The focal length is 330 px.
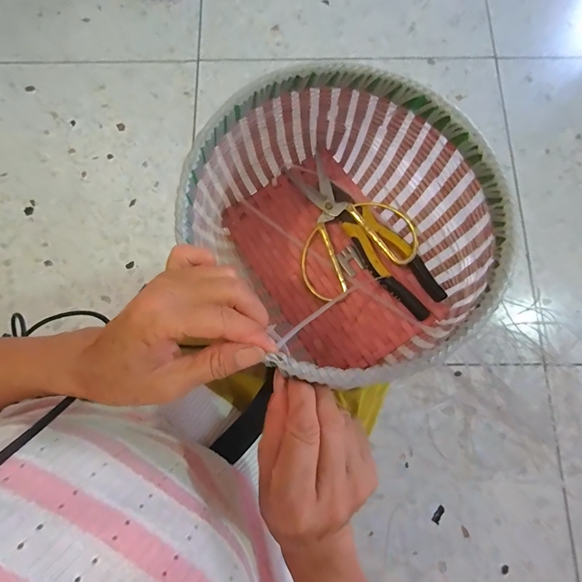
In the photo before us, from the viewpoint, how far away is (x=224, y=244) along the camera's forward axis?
1.295 feet

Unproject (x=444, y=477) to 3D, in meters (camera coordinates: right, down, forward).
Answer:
(0.349, 0.425, 0.756)

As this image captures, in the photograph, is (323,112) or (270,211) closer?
(323,112)

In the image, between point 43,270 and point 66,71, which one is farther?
point 66,71

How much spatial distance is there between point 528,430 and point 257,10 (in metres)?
1.366

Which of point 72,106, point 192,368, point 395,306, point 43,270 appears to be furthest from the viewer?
point 72,106

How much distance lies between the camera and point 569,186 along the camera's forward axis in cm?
90.3

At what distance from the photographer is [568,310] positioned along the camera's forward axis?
84.3cm

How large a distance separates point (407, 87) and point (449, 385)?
70.3 cm

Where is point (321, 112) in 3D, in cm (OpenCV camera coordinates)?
(2.9, -17.2, 32.0)

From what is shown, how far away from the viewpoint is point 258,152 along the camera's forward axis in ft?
1.208

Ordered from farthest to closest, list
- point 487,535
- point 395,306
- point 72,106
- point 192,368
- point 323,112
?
point 72,106, point 487,535, point 395,306, point 323,112, point 192,368

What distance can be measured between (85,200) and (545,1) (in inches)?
58.07

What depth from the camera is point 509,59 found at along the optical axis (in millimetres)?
971

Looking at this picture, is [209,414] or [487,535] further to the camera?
[487,535]

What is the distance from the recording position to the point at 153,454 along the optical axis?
0.775 feet

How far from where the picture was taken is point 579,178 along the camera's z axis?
35.58 inches

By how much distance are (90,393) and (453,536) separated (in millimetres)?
858

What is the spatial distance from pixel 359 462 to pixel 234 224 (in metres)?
0.311

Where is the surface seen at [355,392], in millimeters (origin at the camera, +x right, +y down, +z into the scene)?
(74, 117, 382)

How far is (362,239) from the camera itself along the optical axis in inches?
15.31

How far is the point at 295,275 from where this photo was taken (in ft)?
1.322

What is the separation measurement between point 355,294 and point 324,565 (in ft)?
0.830
